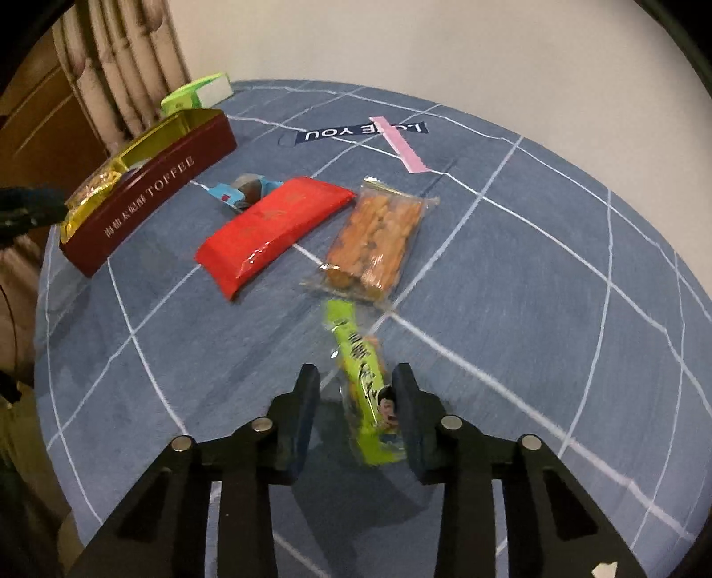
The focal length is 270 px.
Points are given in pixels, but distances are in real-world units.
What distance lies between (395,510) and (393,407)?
2.01 inches

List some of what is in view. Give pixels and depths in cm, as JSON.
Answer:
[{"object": "red pack", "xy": [271, 231], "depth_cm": 16.0}, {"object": "green snack pack", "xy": [365, 387], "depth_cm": 11.0}, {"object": "blue checked tablecloth", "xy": [534, 311], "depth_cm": 13.6}, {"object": "blue candy", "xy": [239, 193], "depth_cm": 16.8}, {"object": "pink strip", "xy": [402, 144], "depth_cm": 22.7}]

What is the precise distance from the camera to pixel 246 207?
19.0cm

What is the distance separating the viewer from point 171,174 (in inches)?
8.41

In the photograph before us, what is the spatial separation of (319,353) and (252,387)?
0.039m

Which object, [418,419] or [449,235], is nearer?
[418,419]

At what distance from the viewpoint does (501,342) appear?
0.130 m

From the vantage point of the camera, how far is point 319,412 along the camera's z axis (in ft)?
0.397

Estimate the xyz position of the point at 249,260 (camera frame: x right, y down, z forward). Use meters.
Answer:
(-0.062, -0.025, 0.151)

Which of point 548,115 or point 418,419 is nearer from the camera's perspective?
point 418,419

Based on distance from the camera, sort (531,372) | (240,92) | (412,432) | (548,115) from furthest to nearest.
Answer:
(240,92)
(548,115)
(531,372)
(412,432)

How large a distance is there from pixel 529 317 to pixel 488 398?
55mm

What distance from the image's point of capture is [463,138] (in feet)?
0.762

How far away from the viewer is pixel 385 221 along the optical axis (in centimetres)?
15.4

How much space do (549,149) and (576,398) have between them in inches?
11.31

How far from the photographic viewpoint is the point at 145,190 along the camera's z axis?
198 mm

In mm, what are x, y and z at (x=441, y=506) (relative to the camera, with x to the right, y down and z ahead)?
(39, 92, 94)

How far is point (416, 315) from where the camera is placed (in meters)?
0.142
